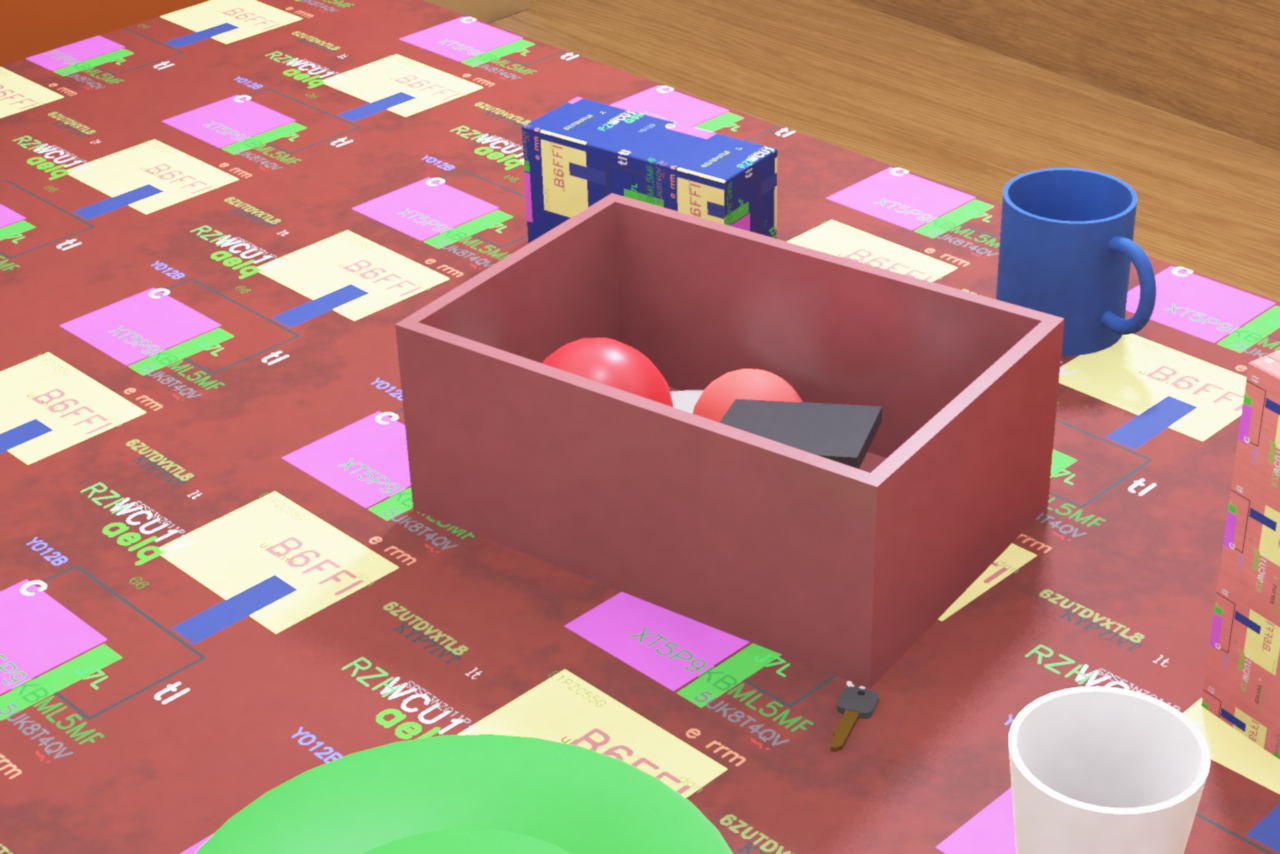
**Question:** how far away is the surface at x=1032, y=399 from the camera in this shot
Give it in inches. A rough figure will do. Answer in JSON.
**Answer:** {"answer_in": 45}

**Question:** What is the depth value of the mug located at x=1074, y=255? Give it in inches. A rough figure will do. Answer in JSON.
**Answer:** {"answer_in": 52}

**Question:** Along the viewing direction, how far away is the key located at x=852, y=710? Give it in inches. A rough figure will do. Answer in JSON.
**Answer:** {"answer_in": 41}

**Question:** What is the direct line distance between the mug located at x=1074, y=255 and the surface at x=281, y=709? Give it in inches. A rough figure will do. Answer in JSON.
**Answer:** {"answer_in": 22}

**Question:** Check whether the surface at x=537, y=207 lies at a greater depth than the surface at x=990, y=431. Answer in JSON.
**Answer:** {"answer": true}

